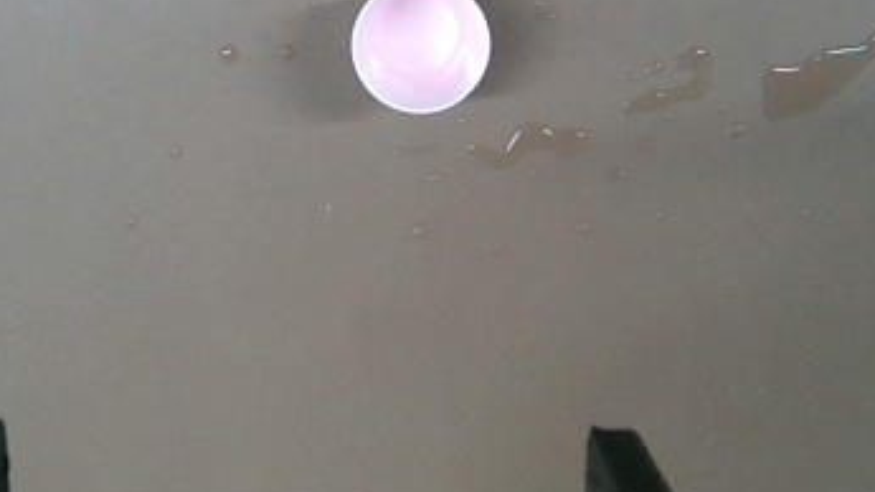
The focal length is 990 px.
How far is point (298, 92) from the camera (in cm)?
64.2
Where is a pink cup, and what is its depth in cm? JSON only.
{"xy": [422, 44], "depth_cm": 56.4}
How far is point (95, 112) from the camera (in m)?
0.65
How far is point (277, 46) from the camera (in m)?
0.64
